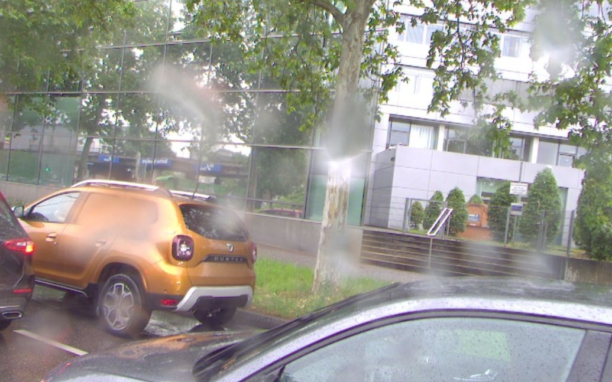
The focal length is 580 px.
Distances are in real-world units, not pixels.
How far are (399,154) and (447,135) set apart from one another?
9.53 metres

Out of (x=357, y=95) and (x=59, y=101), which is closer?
(x=357, y=95)

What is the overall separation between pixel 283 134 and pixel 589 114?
71.1 ft

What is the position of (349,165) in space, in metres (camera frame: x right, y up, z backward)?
(0.73, 0.42, -9.94)

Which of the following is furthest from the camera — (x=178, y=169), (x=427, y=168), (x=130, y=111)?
(x=427, y=168)

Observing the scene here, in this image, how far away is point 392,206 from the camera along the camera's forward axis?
37726mm

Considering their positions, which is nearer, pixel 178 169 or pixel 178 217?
pixel 178 217

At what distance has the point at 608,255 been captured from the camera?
1594 centimetres

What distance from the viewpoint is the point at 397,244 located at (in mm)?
19573

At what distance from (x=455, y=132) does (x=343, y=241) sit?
126 ft

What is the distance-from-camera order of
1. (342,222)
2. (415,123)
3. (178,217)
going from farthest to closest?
(415,123) > (342,222) > (178,217)

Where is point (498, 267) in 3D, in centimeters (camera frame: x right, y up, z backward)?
(581, -221, -1755)

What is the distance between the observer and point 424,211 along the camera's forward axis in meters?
33.1

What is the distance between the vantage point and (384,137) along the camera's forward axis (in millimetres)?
43855

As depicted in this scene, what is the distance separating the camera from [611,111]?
347 inches

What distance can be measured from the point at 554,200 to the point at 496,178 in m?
18.8

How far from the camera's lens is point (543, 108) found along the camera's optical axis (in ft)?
28.5

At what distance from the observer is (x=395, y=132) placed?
4532 cm

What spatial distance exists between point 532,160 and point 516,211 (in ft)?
86.4

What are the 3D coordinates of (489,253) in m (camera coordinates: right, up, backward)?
(5.75, -1.90, -18.34)

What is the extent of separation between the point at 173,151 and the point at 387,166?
19.5 metres

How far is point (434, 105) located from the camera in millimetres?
12337

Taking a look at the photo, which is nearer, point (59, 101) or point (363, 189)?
point (363, 189)
